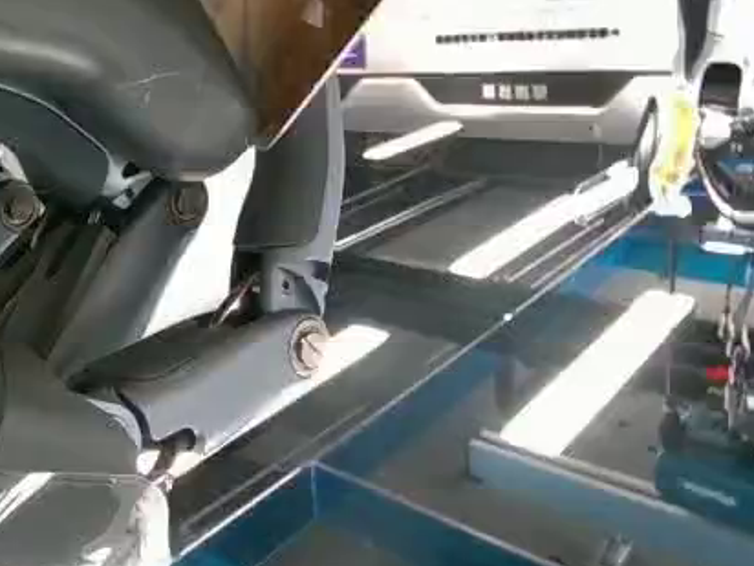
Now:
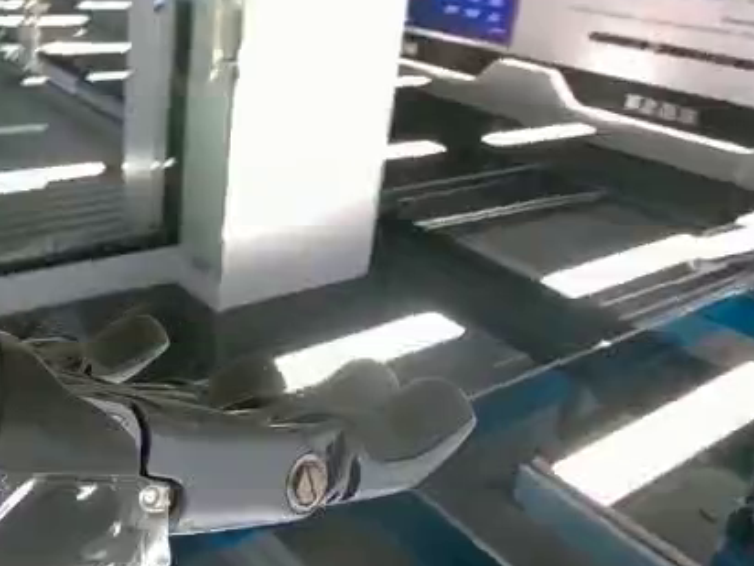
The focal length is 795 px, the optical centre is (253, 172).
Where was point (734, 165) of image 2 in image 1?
[591, 126]
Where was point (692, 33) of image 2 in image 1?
[522, 17]
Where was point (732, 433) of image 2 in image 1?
[646, 361]
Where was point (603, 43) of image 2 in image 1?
[448, 44]
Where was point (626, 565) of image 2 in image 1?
[588, 503]
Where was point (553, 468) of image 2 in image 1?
[500, 435]
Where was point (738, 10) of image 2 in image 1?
out of view
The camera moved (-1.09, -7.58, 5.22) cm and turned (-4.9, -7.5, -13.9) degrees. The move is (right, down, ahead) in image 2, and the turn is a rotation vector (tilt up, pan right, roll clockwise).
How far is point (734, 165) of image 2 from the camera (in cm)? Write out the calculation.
Same point in image 1: (591, 126)
Lens distortion: small
Corrected for the turn = (591, 126) rotated by (4.9, 7.5, 13.9) degrees = (733, 155)
Shift in y = 155 - 165 = -10 px
Pixels from centre = 155 - 172 = -17 px
Depth = (focal length × move down - pixels from centre × move ahead) / shift = (795 × (-7.58) - (-17) × 5.22) / (-10) = (-6026.1 - (-88.74)) / (-10) = -5937.36 / (-10) = 593.7 cm
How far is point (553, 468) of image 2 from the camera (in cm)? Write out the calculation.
Same point in image 1: (500, 435)
Lens distortion: small
Corrected for the turn = (500, 435) rotated by (4.9, 7.5, 13.9) degrees = (545, 437)
Shift in y = 437 - 468 = -31 px
Pixels from centre = 437 - 172 = 265 px
Depth = (focal length × move down - pixels from centre × move ahead) / shift = (795 × (-7.58) - 265 × 5.22) / (-31) = (-6026.1 - 1383.3) / (-31) = -7409.4 / (-31) = 239.0 cm
